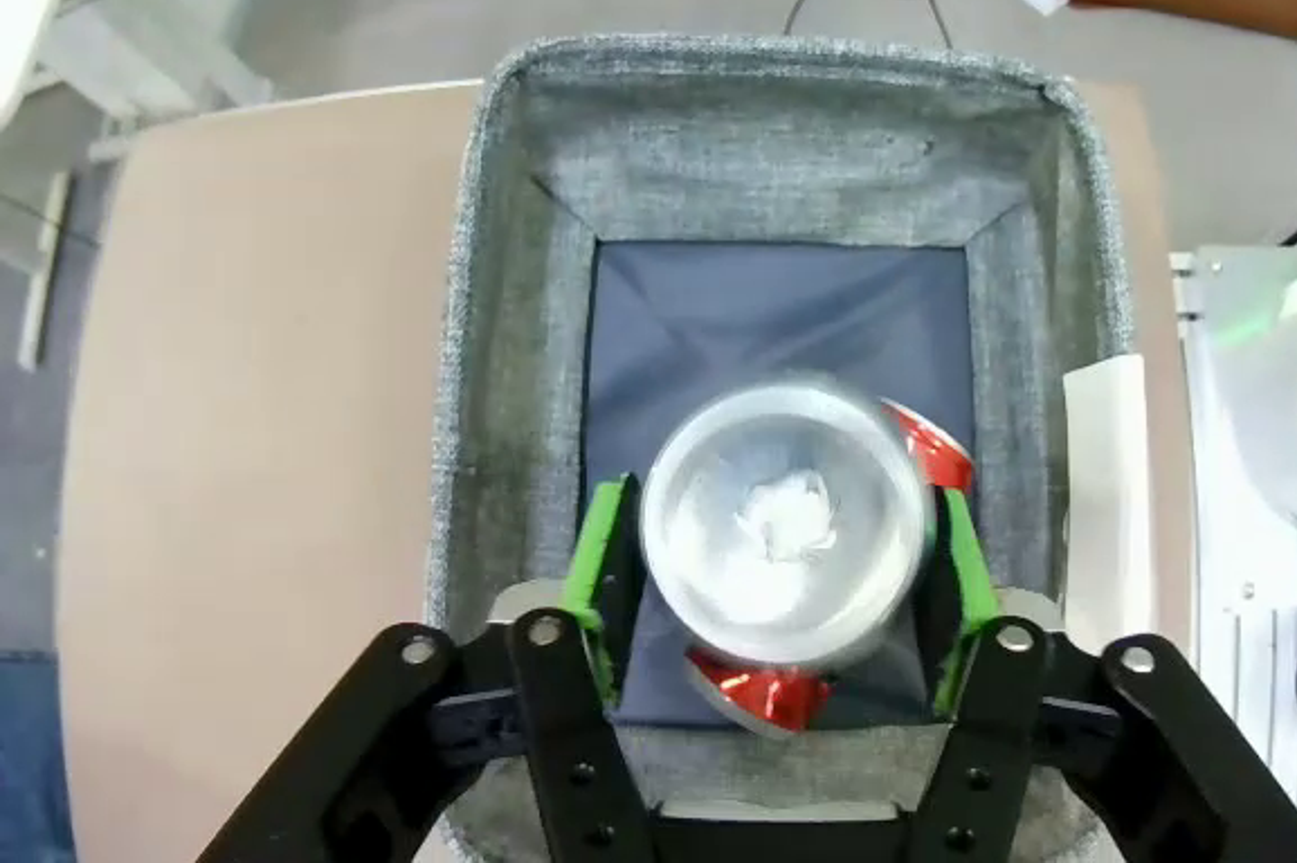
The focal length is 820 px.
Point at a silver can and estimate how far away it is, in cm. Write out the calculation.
Position in the image: (787, 509)
Edges: (719, 652), (851, 389)
Apparent span = √((851 - 719)² + (652 - 389)²) = 294 px
True span ≈ 4.7 cm
Distance = focal length × true span / apparent span = 820 × 4.7 / 294 = 13.1 cm
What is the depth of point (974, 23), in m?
1.25
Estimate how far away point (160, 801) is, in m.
0.32
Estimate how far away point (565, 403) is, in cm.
33.7
